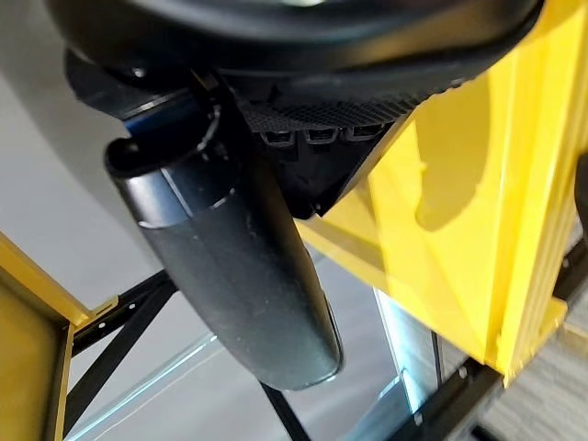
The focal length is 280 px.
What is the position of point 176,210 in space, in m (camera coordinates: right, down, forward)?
(-0.020, -0.003, 0.047)

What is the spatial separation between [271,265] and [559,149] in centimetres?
13.5

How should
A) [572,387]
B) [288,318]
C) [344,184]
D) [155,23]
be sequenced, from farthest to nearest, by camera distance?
[572,387] > [344,184] > [288,318] > [155,23]

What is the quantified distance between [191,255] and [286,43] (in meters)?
0.039

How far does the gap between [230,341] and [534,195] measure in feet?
0.489

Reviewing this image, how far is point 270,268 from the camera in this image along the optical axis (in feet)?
0.192

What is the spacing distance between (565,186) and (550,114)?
3.8 centimetres

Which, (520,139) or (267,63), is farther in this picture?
(520,139)

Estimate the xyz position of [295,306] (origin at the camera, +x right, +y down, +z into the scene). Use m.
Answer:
(0.001, 0.019, 0.066)

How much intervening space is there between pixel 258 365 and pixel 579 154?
0.161 m

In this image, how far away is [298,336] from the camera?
7.0 centimetres

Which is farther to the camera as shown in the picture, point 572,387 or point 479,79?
point 572,387

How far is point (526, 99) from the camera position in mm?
110

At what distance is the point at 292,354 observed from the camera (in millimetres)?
73

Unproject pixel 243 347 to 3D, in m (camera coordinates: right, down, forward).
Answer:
(-0.012, 0.030, 0.069)

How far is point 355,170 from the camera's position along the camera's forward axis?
0.301ft

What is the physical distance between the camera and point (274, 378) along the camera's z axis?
7.8 cm

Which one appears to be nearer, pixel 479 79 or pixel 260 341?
pixel 260 341

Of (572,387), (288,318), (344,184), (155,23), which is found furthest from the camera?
(572,387)

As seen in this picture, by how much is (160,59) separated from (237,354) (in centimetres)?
6.6

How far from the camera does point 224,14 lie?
36 millimetres

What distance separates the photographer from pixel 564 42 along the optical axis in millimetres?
92

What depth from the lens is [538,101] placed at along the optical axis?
0.362 feet
